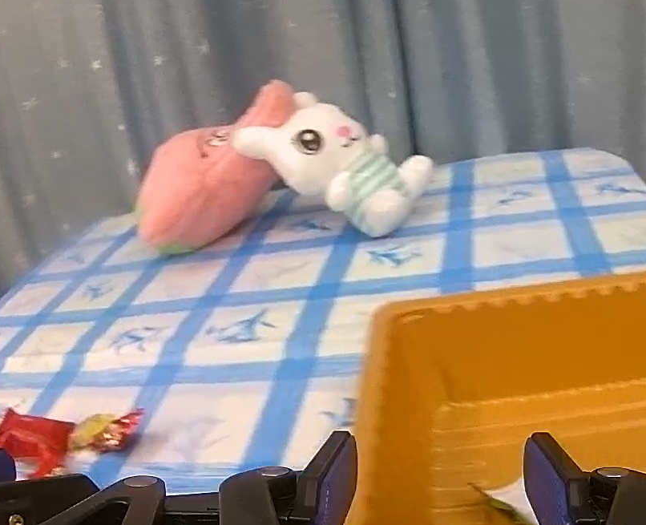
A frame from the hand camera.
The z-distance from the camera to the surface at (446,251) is 0.539 meters.
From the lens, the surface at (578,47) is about 0.722 meters away.
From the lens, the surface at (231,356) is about 0.465 meters away.
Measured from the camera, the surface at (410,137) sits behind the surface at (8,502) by 0.661 meters.
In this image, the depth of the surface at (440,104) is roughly 0.774 meters.
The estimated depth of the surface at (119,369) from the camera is 0.487 meters.
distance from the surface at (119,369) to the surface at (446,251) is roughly 0.309 meters
